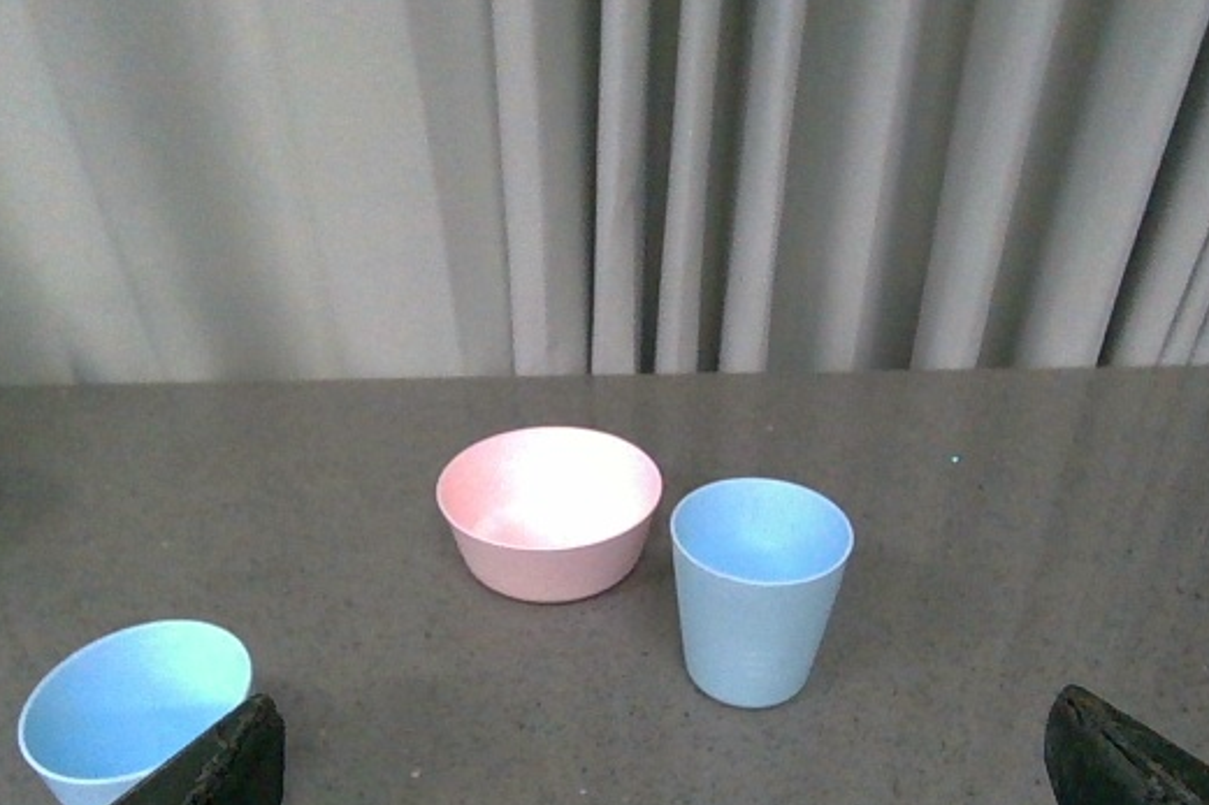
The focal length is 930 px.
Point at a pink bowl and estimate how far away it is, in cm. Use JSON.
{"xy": [546, 504], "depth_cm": 55.3}
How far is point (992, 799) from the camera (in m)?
0.379
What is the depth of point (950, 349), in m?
0.721
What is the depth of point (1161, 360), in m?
0.719
